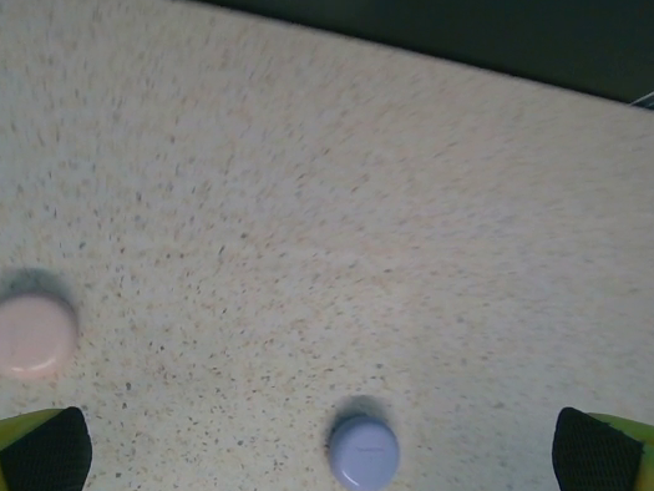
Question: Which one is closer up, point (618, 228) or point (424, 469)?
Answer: point (424, 469)

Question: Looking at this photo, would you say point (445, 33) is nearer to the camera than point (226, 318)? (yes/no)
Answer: no

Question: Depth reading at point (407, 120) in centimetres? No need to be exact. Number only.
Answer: 39

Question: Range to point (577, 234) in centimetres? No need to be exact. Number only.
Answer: 44

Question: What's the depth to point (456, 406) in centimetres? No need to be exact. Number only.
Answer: 37

